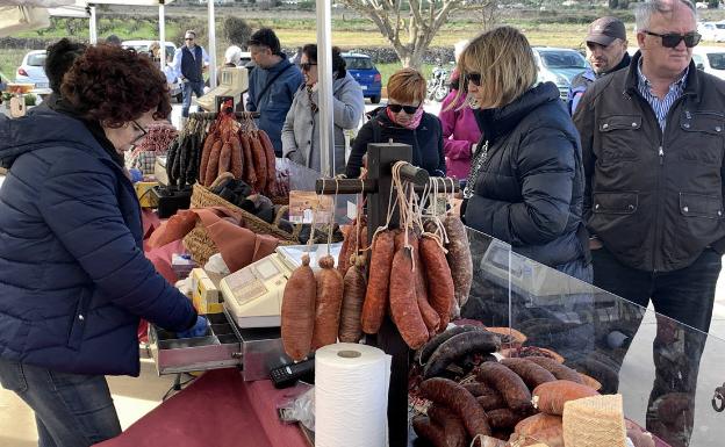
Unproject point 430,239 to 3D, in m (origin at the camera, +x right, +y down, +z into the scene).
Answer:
(0.14, 0.03, 1.54)

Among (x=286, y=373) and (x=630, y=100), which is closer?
(x=286, y=373)

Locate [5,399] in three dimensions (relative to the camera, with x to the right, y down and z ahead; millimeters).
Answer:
(-1821, 900, 3895)

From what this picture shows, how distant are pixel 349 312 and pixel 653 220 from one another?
180cm

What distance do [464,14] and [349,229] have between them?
103 feet

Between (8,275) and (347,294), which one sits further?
(8,275)

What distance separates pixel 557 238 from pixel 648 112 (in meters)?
0.67

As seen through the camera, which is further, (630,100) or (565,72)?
(565,72)

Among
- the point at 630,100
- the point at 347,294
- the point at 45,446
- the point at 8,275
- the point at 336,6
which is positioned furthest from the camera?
the point at 336,6

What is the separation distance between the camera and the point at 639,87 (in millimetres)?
3041

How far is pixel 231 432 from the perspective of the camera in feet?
7.16

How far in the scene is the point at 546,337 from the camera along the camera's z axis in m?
2.17

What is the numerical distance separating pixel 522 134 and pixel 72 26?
3055 centimetres

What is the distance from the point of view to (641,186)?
297 centimetres

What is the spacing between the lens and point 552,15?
33.4m

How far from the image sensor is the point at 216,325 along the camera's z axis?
2.35 metres

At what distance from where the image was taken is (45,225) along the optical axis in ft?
6.72

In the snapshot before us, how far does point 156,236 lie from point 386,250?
74.0 inches

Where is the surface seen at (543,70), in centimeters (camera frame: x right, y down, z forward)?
(417, -354, 1764)

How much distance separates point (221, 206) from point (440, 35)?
29058 millimetres

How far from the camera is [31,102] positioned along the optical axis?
12.1 metres

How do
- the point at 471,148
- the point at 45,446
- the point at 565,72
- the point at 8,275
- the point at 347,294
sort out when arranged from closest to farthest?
the point at 347,294, the point at 8,275, the point at 45,446, the point at 471,148, the point at 565,72

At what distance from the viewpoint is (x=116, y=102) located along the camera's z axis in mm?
2152
